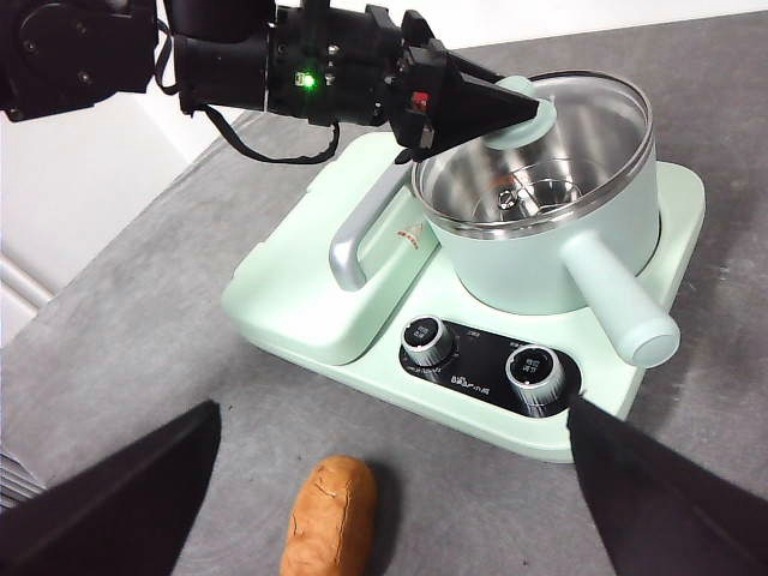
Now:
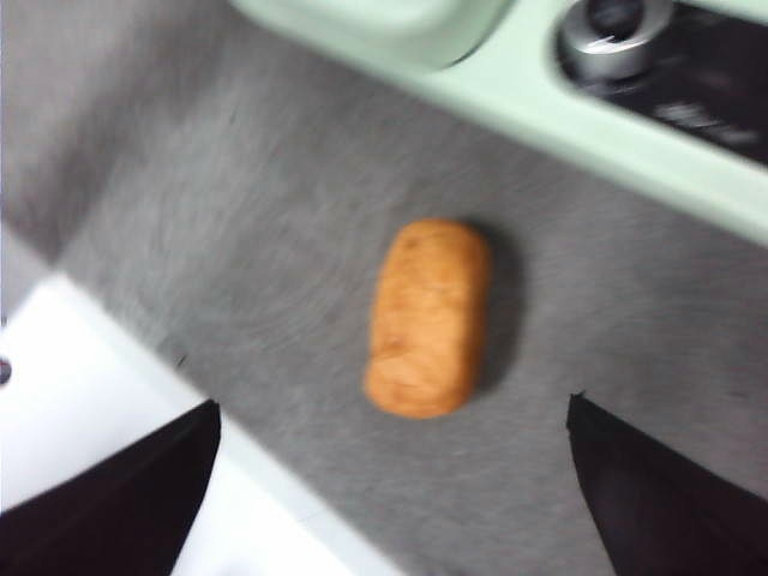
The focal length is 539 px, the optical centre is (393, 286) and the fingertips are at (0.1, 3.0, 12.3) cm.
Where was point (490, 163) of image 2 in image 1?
[384, 424]
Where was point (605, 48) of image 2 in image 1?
[420, 348]
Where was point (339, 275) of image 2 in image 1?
[282, 507]
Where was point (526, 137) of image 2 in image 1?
[394, 401]
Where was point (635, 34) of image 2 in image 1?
[432, 340]
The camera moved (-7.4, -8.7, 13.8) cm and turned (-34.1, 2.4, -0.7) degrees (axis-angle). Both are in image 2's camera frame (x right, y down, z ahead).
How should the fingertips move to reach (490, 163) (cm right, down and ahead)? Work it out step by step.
In image 1: (384, 424)
Lens distortion: small
Without the rotation = (384, 424) rotated by (34.1, -2.4, 0.7) degrees = (360, 92)
Parallax in x = 360 - 490 = -130 px
Pixels from centre = 360 - 393 = -33 px
Depth = (focal length × move right - pixels from centre × move ahead) / parallax = (539 × (-7.4) - (-33) × 13.8) / (-130) = (-3988.6 - (-455.4)) / (-130) = -3533.2 / (-130) = 27.2 cm
Right of the camera = (x - centre x) × depth / focal length = (490 - 393) × 27.2 / 539 = 4.9 cm
Down from the camera = (y - centre y) × depth / focal length = (163 - 286) × 27.2 / 539 = -6.2 cm
Offset = (right, down, depth) - fingertips = (4.9, -6.2, 27.2) - (0.1, 3.0, 12.3) = (4.8, -9.2, 14.9) cm
Is that point where the fingertips would close? no
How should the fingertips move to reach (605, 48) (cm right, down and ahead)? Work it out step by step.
In image 1: (420, 348)
Lens distortion: small
Without the rotation = (420, 348) rotated by (34.1, -2.4, 0.7) degrees = (400, 5)
Parallax in x = 400 - 605 = -205 px
Pixels from centre = 400 - 393 = 7 px
Depth = (focal length × move right - pixels from centre × move ahead) / parallax = (539 × (-7.4) - 7 × 13.8) / (-205) = (-3988.6 - 96.6) / (-205) = -4085.2 / (-205) = 19.9 cm
Right of the camera = (x - centre x) × depth / focal length = (605 - 393) × 19.9 / 539 = 7.8 cm
Down from the camera = (y - centre y) × depth / focal length = (48 - 286) × 19.9 / 539 = -8.8 cm
Offset = (right, down, depth) - fingertips = (7.8, -8.8, 19.9) - (0.1, 3.0, 12.3) = (7.7, -11.8, 7.6) cm
Is that point where the fingertips would close? no
